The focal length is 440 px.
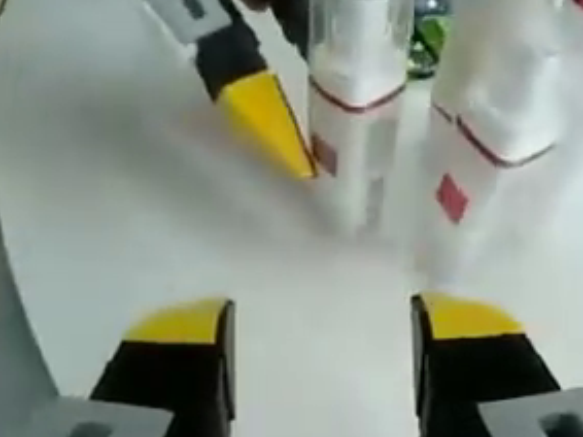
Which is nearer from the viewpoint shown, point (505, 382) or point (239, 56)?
point (505, 382)

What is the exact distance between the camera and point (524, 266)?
7.45 inches

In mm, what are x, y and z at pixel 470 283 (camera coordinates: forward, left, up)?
(188, -80, -33)

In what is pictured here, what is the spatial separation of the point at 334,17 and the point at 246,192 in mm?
119

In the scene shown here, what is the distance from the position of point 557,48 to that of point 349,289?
12.9 cm

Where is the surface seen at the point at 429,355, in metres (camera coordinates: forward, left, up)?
(0.087, -0.028, -0.030)

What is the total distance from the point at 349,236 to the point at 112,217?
121 mm

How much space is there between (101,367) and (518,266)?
0.19 m

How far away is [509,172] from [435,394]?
8.0 cm

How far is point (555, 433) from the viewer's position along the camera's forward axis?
2.22 inches

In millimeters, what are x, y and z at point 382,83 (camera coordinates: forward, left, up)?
(137, -30, 44)

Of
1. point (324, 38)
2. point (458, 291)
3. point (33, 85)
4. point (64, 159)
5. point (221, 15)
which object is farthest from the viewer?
point (33, 85)

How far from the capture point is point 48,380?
16.6 centimetres

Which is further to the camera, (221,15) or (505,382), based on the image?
(221,15)

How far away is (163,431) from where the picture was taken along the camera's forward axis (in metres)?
0.07

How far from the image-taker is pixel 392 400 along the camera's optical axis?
0.16 m

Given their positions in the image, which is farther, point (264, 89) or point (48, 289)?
point (48, 289)

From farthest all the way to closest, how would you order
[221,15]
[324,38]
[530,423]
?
[221,15], [324,38], [530,423]

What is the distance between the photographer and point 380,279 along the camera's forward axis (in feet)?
0.64

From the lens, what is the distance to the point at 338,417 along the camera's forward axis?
15.9 centimetres

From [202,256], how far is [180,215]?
1.09 inches

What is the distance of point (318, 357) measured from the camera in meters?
0.17

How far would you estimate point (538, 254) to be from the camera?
19.2 centimetres
